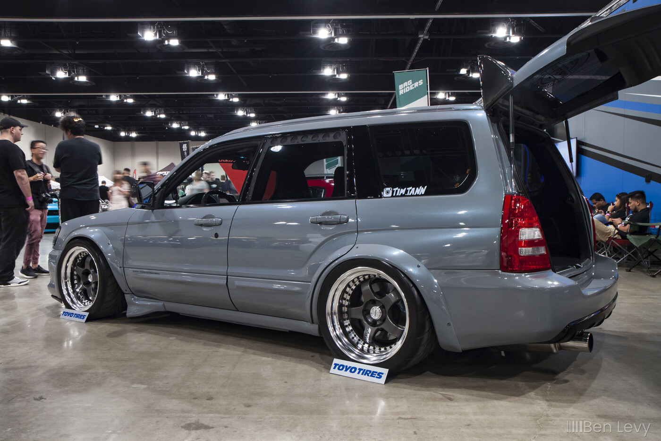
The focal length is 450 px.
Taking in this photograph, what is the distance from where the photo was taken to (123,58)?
13.1 metres

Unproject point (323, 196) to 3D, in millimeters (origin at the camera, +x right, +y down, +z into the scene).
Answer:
(-45, -147, 2818)

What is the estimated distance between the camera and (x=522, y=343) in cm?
228

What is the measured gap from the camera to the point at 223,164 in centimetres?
361

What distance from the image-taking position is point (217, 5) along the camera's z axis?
822 cm

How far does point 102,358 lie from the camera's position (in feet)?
9.71

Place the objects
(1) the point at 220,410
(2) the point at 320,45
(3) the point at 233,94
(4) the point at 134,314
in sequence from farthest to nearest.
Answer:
(3) the point at 233,94 → (2) the point at 320,45 → (4) the point at 134,314 → (1) the point at 220,410

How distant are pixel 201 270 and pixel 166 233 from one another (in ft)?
1.46

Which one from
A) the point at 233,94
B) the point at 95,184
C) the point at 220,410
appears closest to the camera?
the point at 220,410

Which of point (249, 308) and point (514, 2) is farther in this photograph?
point (514, 2)

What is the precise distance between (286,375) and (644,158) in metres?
9.46

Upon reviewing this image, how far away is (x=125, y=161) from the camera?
30344 mm

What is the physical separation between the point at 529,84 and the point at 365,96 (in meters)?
16.2

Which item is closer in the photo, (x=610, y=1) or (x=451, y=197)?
(x=451, y=197)

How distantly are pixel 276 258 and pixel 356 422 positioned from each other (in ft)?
3.75

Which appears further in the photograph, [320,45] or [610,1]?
[320,45]

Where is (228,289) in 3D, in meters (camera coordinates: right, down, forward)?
(-0.69, 0.47, 3.08)

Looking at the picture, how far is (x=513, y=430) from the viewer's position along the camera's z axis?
1948mm

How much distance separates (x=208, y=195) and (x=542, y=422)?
2.59 meters

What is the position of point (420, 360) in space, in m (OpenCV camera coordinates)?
(0.49, 0.77, 2.49)

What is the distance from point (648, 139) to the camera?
8891mm

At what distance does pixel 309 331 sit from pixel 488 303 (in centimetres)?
113

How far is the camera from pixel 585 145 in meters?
11.8
